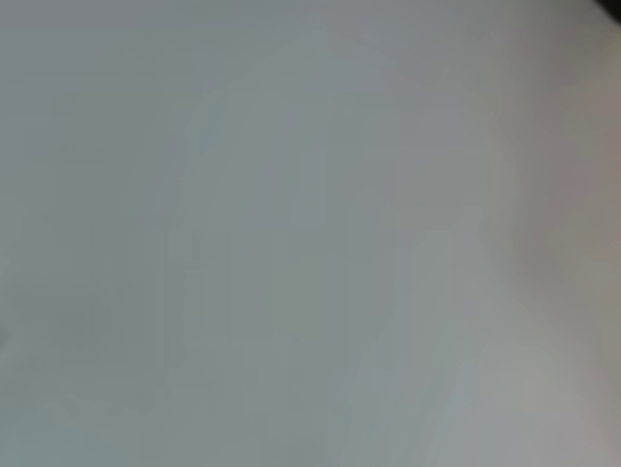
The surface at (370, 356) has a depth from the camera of 22 centimetres.
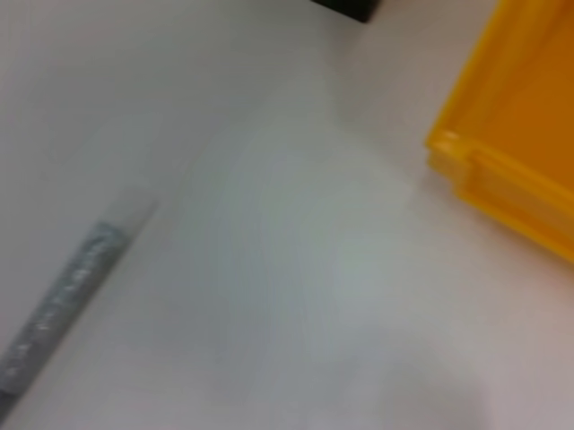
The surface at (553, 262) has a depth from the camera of 22 centimetres.
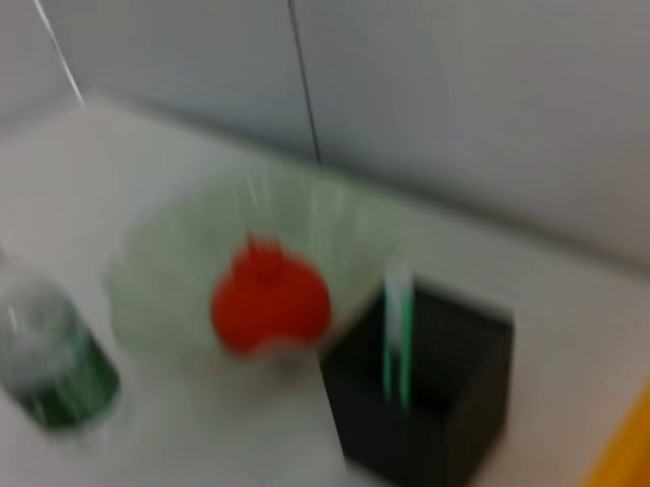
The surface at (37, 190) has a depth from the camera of 72 centimetres.
